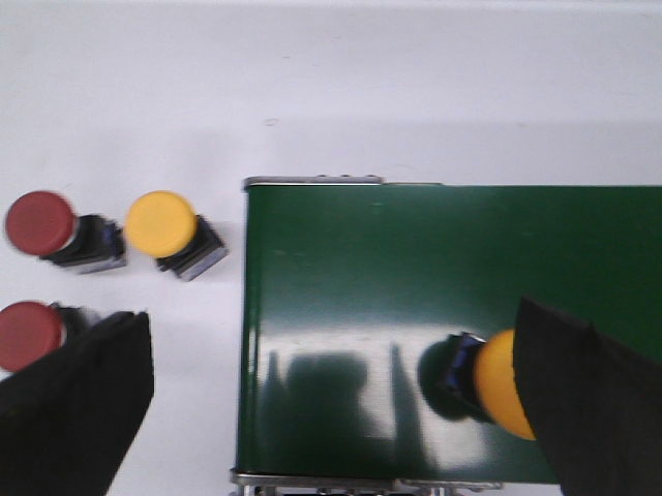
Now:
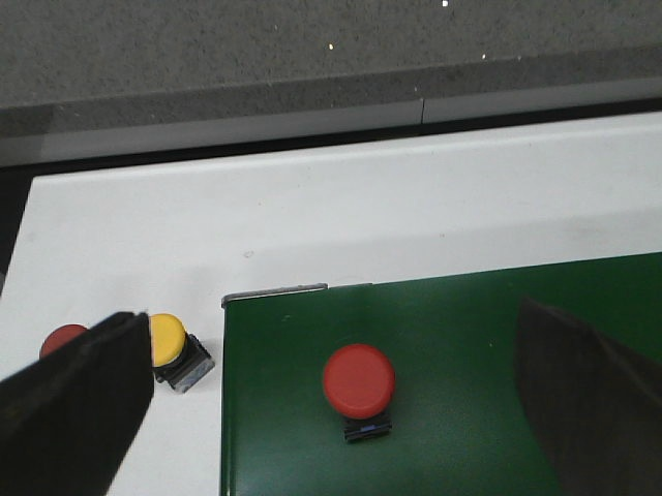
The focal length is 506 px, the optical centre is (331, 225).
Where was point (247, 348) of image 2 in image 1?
[276, 248]
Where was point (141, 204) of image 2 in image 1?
[133, 39]
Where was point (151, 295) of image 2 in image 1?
[147, 160]
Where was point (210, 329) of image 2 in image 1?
[223, 209]
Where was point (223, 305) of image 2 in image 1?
[246, 188]
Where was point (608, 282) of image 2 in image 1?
out of view
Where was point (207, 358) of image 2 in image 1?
[220, 246]
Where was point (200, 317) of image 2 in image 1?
[210, 194]
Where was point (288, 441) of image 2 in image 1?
[323, 366]
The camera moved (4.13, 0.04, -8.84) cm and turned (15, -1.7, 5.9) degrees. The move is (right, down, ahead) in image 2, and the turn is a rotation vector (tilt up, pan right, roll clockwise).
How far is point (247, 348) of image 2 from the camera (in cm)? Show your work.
In image 1: (276, 248)
Lens distortion: small
With the camera's turn undone = (276, 248) rotated by (-15, 1.7, -5.9) degrees = (299, 390)
Disparity in x = 299 − 247 = 52 px
Pixels from centre = 299 − 331 = -32 px
Depth = (focal length × move right − pixels from centre × move ahead) / disparity = (506 × 4.13 − (-32) × (-8.84)) / 52 = (2089.78 − 282.88) / 52 = 1806.9 / 52 = 34.7 cm
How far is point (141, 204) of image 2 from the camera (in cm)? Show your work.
In image 1: (133, 39)
Lens distortion: small
With the camera's turn undone = (133, 39) rotated by (-15, 1.7, -5.9) degrees = (150, 199)
Disparity in x = 150 − 141 = 9 px, too small to triangulate
Depth by eye ≈ 50.7 cm
